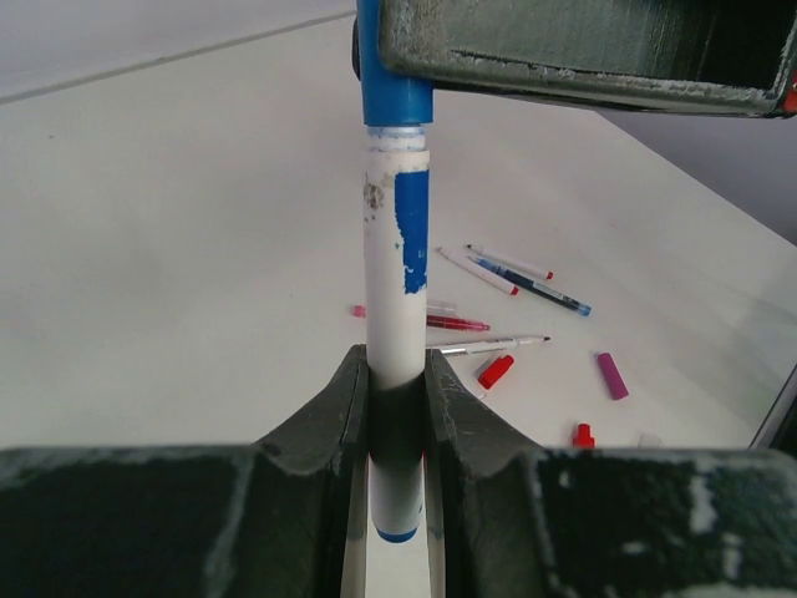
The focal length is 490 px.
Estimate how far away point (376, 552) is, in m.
0.308
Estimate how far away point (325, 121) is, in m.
0.548
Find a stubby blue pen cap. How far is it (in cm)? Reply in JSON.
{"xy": [396, 100], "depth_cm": 9.2}
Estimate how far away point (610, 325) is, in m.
0.448
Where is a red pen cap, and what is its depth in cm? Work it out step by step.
Position in the image: (493, 373)
Edges: (481, 384), (510, 356)
Size in pixels = √((510 − 481)² + (384 − 356)²) = 40 px
Real size ≈ 3.4 cm
Distance from the camera = focal length × real size ÷ size in pixels = 490 × 3.4 ÷ 40 = 41.6 cm
